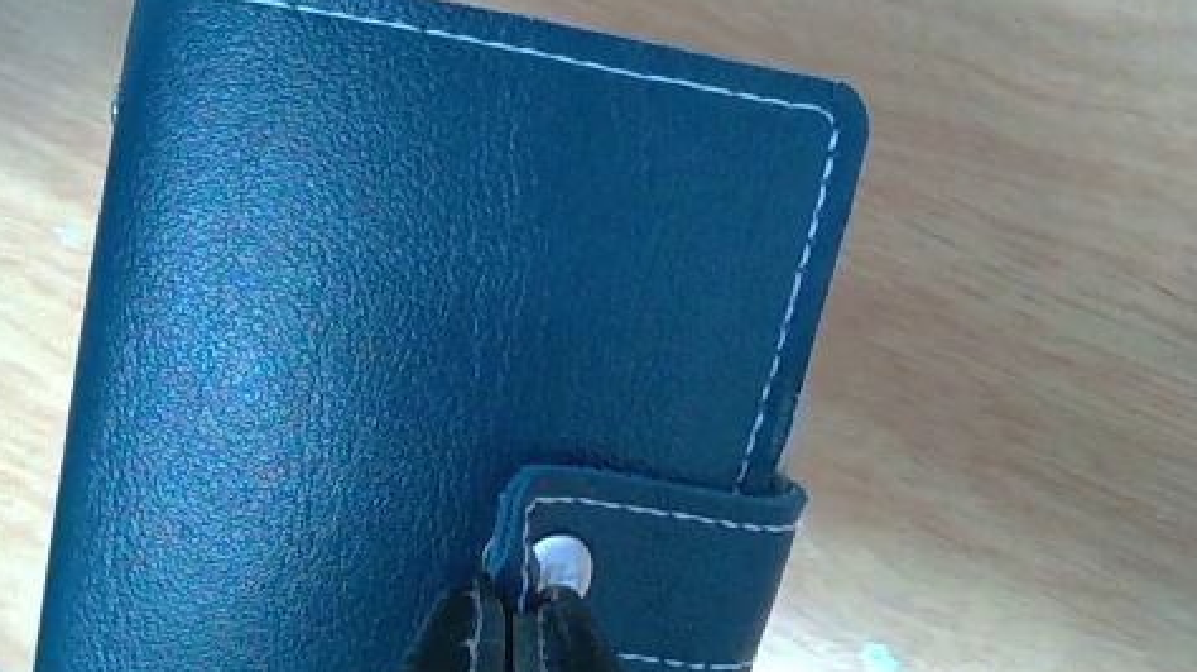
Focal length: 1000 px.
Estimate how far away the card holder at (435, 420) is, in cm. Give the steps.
Actual size ≈ 7.5 cm
Opposite edges: (69, 420), (792, 541)
Size in pixels = √((792 − 69)² + (541 − 420)²) = 733 px
Depth = focal length × actual size / size in pixels = 1000 × 7.5 / 733 = 10.2 cm
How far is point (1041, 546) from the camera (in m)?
0.172
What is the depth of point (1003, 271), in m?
0.177
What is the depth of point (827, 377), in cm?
18.3
